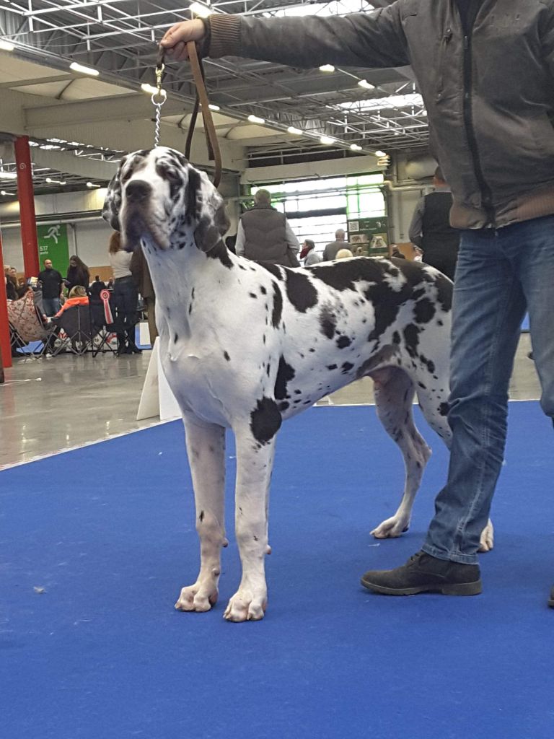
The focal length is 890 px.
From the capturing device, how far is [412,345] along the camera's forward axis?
348 centimetres

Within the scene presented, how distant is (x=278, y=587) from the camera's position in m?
3.09

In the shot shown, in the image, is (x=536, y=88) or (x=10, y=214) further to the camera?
(x=10, y=214)

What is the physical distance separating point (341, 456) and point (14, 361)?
38.7 feet

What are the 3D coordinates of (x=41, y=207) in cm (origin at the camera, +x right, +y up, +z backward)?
(-969, 666, -3659)

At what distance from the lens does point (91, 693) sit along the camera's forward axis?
7.49 ft

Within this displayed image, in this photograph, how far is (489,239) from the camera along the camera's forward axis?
2789 mm

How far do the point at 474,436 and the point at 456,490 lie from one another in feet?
0.62

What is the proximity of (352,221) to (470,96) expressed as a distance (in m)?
31.4

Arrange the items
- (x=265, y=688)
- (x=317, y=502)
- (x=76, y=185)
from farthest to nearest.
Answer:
(x=76, y=185)
(x=317, y=502)
(x=265, y=688)

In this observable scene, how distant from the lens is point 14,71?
17484 millimetres

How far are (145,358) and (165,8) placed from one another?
20.5 feet

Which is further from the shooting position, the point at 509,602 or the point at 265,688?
the point at 509,602

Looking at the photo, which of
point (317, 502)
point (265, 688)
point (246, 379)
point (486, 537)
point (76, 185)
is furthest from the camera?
point (76, 185)

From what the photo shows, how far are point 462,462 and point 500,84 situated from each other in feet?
3.88

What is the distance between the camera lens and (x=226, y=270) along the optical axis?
2.87 meters

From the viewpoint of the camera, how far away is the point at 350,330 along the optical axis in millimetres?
3270

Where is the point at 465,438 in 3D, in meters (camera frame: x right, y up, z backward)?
(0.62, -0.23, -2.93)

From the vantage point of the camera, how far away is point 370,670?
2330 millimetres

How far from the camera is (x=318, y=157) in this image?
112 feet

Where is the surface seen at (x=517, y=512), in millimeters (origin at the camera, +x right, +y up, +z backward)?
(1044, -618, -3861)

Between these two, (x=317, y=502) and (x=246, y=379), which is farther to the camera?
(x=317, y=502)

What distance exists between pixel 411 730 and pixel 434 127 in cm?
176
